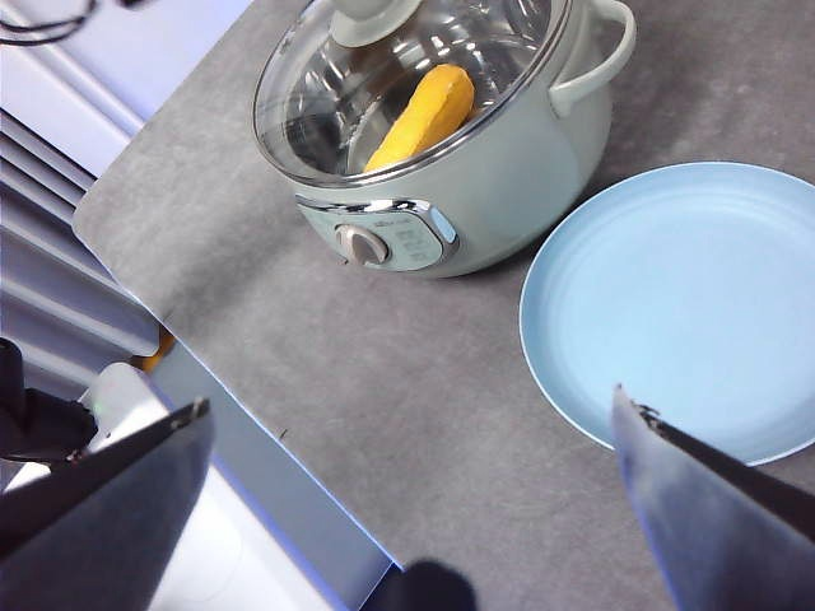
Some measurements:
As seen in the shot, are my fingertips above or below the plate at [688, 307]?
In the shot, the fingertips are below the plate at [688, 307].
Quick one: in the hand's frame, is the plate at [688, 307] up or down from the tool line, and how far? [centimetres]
Shift 5.9cm down.
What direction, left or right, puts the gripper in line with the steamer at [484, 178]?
The answer is right.
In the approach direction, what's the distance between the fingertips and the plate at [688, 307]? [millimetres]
Looks like 216mm.
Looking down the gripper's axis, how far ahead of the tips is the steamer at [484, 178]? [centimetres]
23.8cm in the pointing direction.
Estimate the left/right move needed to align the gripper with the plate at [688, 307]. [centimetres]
Around 16.8cm right.
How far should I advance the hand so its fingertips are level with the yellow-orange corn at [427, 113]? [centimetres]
That'd be 33.3cm.
